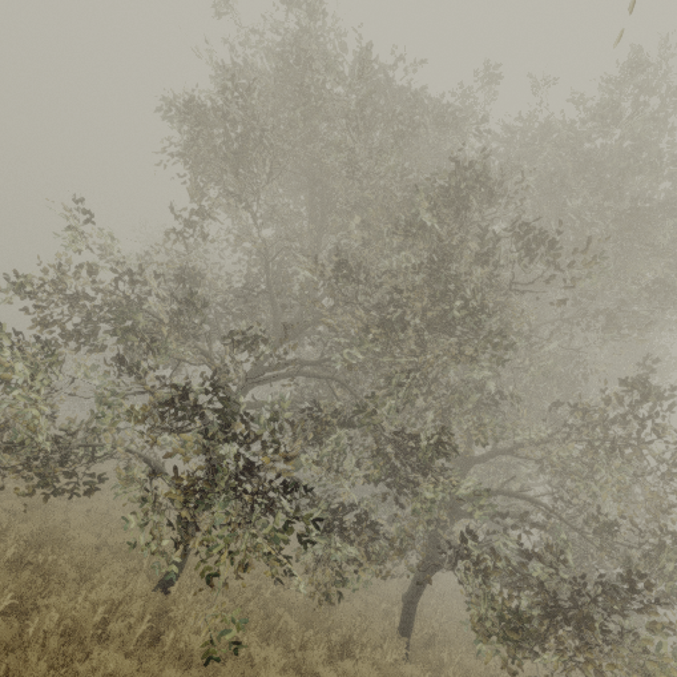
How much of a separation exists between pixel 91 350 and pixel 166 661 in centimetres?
619

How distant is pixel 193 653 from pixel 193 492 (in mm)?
3440

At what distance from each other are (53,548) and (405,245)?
947 centimetres

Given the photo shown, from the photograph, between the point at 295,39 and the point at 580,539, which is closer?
the point at 295,39

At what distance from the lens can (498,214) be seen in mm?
12348

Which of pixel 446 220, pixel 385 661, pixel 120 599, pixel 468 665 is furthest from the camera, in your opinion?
pixel 468 665

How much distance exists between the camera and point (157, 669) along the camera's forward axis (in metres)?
6.87

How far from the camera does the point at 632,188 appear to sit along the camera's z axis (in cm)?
1125

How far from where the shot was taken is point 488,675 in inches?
431

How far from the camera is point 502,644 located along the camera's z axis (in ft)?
26.4

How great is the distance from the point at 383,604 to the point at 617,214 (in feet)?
43.9

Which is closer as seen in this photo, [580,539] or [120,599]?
[120,599]

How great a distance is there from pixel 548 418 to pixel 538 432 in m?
4.82

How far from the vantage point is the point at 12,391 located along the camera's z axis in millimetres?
6955

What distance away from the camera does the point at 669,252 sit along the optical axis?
10.00 m

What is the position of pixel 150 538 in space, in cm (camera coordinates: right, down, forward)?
(-300, 322, 723)

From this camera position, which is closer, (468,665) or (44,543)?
(44,543)

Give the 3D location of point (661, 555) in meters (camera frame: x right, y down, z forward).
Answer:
(6.62, 4.40, 8.28)

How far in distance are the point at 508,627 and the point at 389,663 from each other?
9.46ft

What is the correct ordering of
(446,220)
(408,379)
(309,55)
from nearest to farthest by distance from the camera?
(446,220)
(408,379)
(309,55)

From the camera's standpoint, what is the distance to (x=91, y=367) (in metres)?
9.35

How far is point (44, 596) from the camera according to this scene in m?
8.10

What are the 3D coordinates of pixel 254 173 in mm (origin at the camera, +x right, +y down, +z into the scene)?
(-1891, -3844, 9955)
